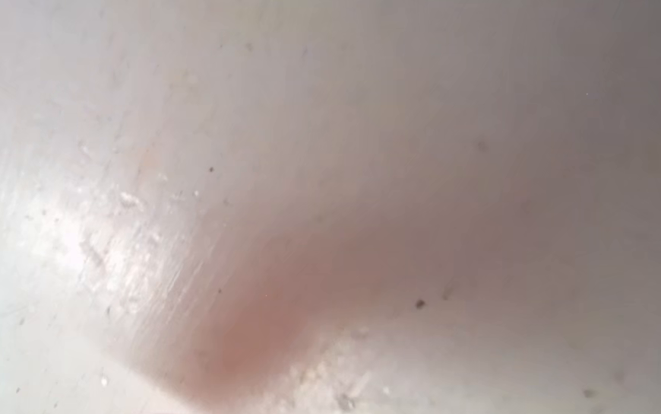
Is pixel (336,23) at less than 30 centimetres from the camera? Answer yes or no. yes
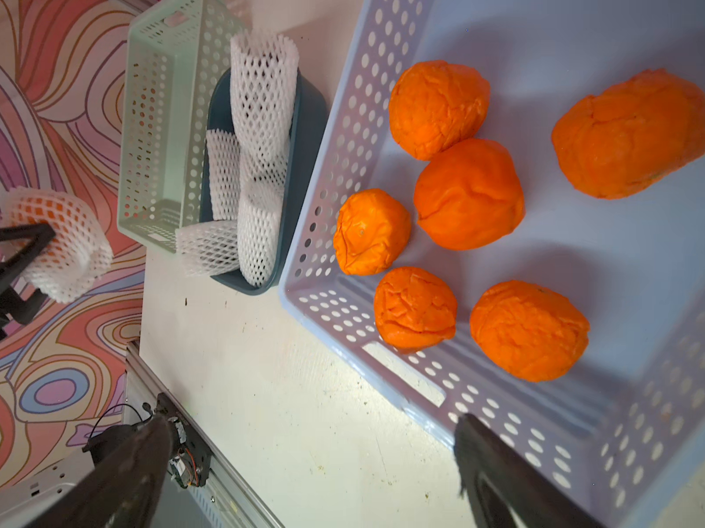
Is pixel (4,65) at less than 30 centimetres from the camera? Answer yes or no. no
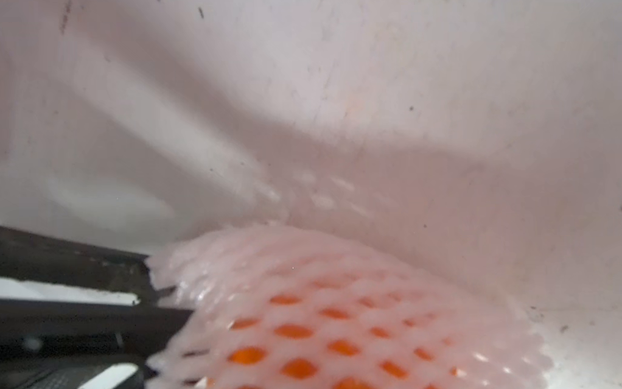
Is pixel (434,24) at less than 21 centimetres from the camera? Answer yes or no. yes
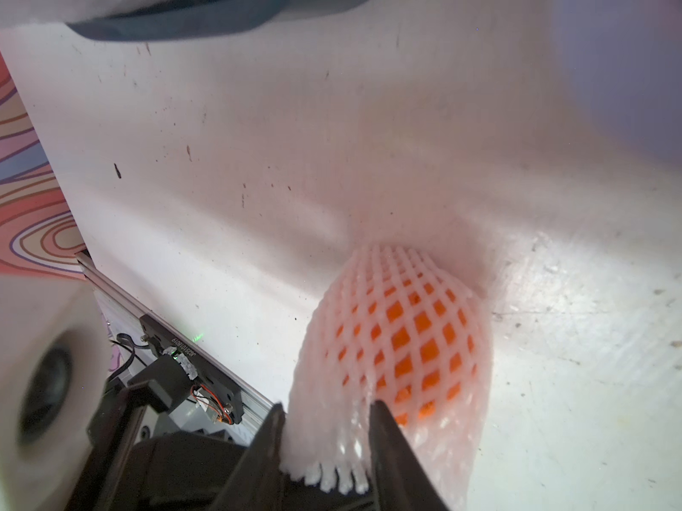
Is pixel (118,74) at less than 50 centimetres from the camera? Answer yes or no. yes
